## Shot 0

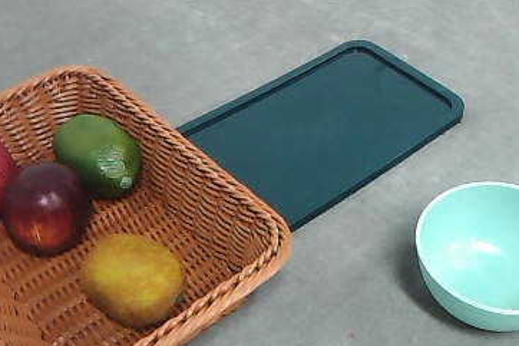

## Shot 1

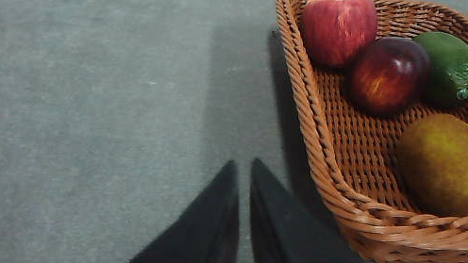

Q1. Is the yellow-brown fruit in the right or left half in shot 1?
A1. Right

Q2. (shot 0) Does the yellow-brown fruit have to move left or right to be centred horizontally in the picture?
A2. Right

